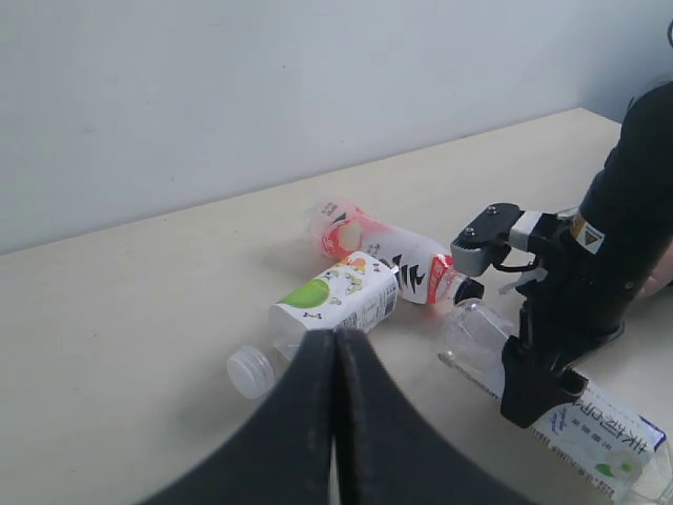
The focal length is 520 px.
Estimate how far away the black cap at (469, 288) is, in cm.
52.0
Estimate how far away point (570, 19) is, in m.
0.850
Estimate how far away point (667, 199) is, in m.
0.289
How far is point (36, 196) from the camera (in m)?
0.572
